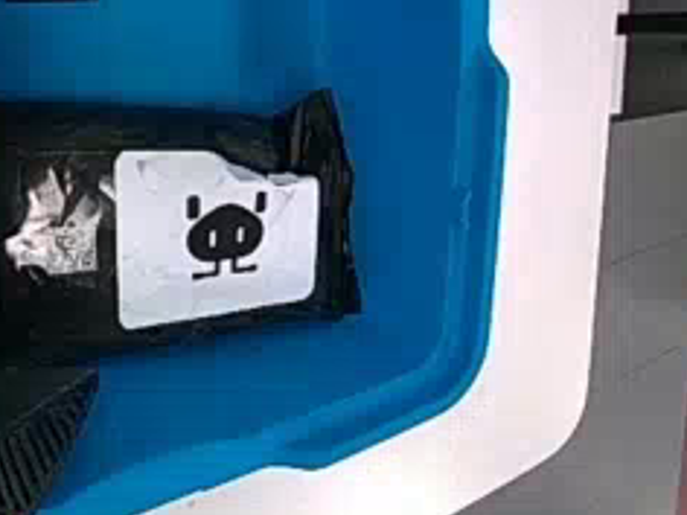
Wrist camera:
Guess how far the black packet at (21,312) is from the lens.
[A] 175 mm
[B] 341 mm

A

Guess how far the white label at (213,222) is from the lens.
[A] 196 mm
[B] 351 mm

A

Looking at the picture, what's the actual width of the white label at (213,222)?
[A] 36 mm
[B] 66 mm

B

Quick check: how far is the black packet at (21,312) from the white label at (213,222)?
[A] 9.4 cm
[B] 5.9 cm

B

